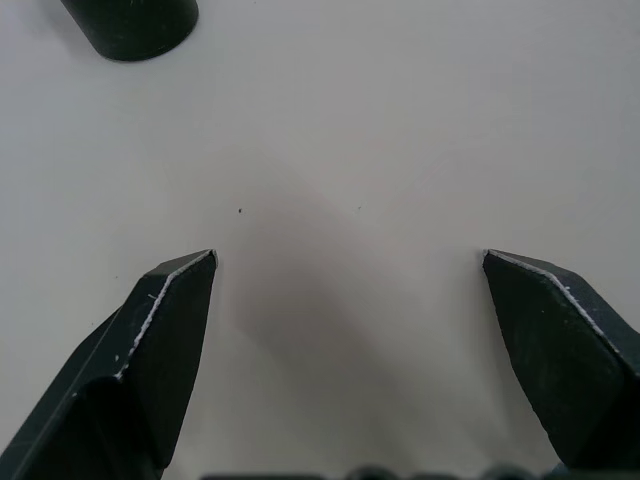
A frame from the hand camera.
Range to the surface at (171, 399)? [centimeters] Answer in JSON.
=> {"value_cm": 6.9}
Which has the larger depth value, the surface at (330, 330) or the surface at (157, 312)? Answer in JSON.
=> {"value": "surface at (330, 330)"}
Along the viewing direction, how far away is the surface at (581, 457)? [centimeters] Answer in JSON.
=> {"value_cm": 6.3}
